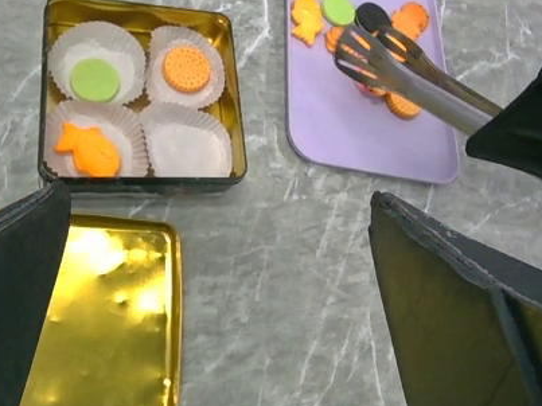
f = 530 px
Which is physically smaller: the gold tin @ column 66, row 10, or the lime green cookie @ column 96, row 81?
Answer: lime green cookie
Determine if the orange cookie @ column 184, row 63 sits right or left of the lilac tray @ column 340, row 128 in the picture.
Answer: left
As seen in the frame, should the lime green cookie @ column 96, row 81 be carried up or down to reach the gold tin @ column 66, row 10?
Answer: up
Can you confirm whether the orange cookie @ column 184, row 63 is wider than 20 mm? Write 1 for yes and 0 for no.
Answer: 1
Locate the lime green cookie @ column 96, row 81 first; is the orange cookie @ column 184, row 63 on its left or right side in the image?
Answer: right
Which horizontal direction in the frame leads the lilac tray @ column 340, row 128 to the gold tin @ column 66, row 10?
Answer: left
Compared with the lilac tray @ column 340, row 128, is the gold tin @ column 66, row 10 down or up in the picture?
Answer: up
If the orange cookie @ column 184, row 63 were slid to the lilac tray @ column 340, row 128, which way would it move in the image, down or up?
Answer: down
